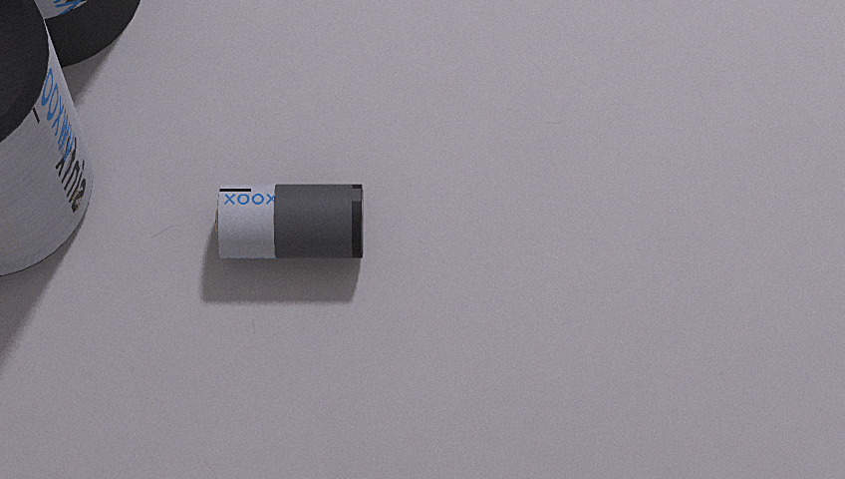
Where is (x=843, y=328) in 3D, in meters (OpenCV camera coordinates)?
(0.148, 0.031, 0.745)

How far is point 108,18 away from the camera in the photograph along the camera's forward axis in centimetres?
76.4

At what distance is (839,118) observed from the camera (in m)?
0.773

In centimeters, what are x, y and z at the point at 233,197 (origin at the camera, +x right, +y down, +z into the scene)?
(-6.5, -1.5, 73.3)

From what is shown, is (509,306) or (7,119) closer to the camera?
(7,119)

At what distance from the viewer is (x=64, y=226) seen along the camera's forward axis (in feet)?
2.422

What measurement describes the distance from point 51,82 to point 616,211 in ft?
0.694

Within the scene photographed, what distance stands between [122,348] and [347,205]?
94 millimetres

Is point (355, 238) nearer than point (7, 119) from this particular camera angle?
No

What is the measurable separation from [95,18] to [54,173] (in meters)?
0.079

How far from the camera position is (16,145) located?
0.662 metres

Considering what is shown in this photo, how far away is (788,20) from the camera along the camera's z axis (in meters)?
0.787

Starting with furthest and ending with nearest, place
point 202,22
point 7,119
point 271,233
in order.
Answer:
point 202,22, point 271,233, point 7,119

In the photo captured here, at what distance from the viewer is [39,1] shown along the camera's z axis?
0.727m

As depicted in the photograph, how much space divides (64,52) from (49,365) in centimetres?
11.5

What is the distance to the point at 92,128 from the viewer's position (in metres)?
0.769

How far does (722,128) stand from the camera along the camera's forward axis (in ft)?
2.530

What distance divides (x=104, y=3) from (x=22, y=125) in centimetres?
10.9

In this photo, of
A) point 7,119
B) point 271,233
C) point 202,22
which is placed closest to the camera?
point 7,119

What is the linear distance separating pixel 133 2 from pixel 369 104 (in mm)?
95

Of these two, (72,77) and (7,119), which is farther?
(72,77)

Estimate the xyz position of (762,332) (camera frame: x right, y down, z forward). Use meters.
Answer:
(0.120, 0.033, 0.744)

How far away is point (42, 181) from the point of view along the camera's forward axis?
69.7 cm
